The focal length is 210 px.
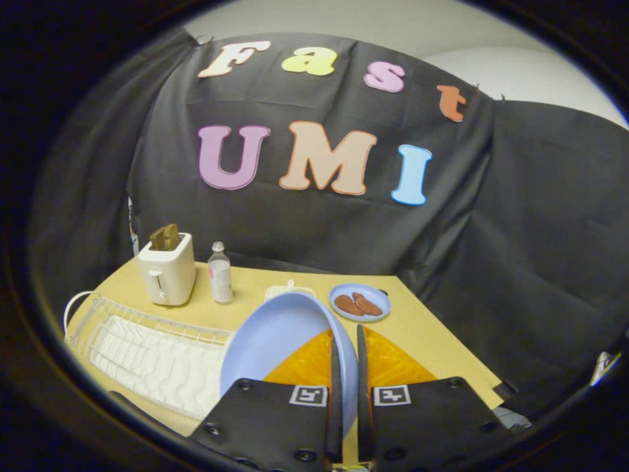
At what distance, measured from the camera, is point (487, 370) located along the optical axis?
0.307 meters

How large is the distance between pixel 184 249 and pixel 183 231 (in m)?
0.369

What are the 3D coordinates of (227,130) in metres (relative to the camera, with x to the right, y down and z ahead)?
(-0.376, -0.486, 0.719)

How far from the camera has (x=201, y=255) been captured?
34.64 inches

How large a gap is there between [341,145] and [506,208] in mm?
817

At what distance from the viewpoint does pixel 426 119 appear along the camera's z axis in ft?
2.465

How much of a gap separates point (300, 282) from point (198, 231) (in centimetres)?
51.8

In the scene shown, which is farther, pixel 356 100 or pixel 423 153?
pixel 423 153

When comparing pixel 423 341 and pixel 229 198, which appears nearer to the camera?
pixel 423 341

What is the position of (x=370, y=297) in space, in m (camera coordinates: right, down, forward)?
(0.181, 0.234, 0.667)

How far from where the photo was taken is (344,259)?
90.9cm

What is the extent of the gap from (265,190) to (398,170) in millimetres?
554

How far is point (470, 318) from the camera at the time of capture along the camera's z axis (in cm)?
77.7

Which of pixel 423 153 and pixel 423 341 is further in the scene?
pixel 423 153

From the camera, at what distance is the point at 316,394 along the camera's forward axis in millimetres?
59

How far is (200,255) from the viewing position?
88.0 centimetres

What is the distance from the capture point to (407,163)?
81.1 centimetres

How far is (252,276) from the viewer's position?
73.4 centimetres

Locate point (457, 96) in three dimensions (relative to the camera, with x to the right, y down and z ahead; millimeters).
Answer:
(691, -873, 697)

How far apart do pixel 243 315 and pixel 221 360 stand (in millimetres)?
181

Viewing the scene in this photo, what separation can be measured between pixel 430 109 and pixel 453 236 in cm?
73.0
